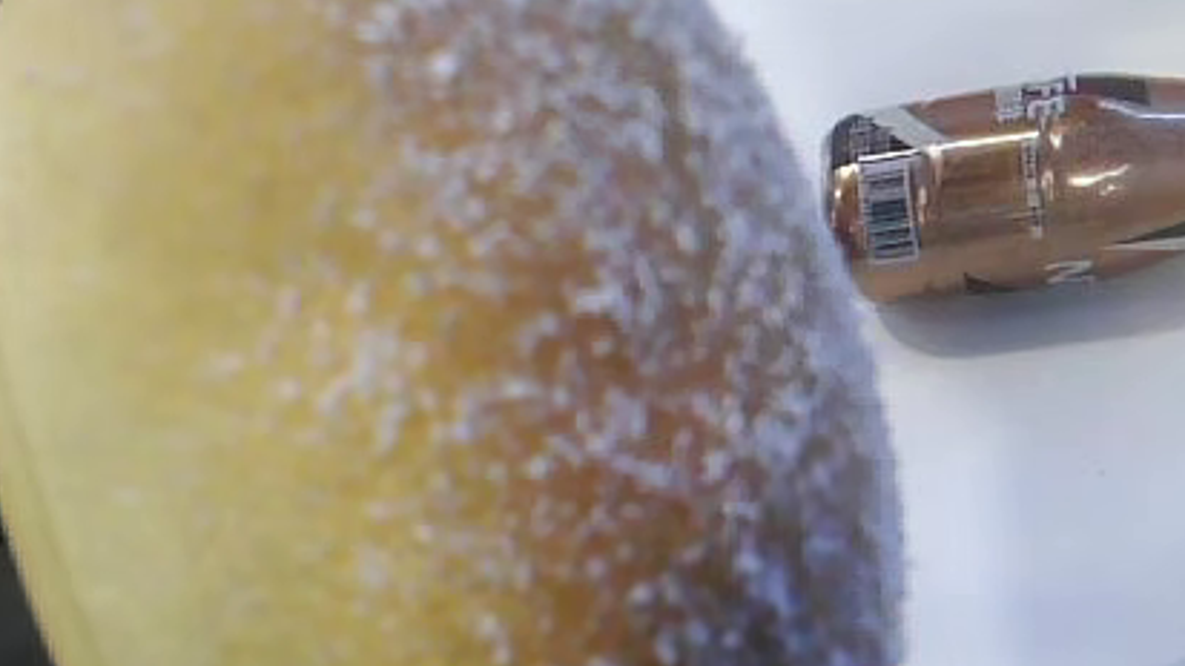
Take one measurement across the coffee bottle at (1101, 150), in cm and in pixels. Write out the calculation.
True size ≈ 5.4 cm
Edge pixels: (1089, 73), (1121, 269)
Apparent size = √((1121 − 1089)² + (269 − 73)²) = 199 px
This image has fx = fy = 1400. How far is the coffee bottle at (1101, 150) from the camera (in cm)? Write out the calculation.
Depth = focal length × true size / apparent size = 1400 × 5.4 / 199 = 38.0 cm
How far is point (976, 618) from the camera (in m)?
0.371
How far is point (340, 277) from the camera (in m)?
0.078
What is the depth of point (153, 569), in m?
0.080
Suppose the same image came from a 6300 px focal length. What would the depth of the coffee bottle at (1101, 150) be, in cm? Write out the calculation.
Depth = focal length × true size / apparent size = 6300 × 5.4 / 199 = 171.0 cm
